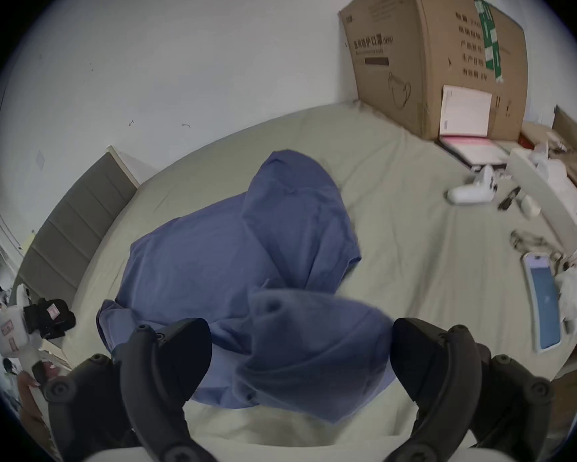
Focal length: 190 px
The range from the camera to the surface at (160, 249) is 39 centimeters.
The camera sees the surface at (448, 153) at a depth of 33 centimeters.
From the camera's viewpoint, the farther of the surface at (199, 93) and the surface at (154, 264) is the surface at (199, 93).
